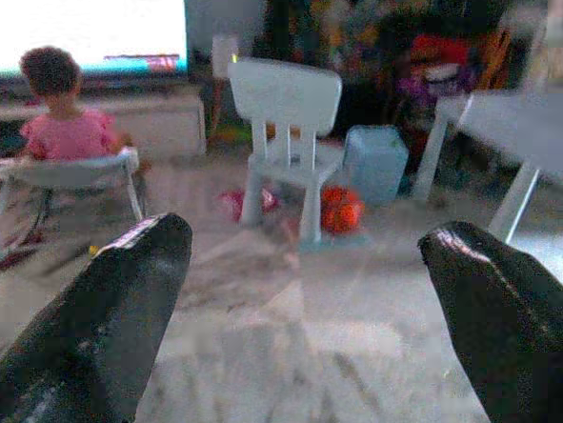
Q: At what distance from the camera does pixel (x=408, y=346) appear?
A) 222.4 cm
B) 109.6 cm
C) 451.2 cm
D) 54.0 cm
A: B
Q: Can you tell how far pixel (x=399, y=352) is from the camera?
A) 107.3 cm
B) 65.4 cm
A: A
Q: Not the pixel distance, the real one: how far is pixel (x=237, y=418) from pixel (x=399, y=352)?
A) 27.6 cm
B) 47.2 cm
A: B
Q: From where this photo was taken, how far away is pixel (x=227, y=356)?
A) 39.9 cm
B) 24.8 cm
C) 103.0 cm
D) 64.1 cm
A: C
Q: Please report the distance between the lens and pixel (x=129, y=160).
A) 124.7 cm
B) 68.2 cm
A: A
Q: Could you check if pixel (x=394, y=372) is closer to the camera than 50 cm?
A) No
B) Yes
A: A
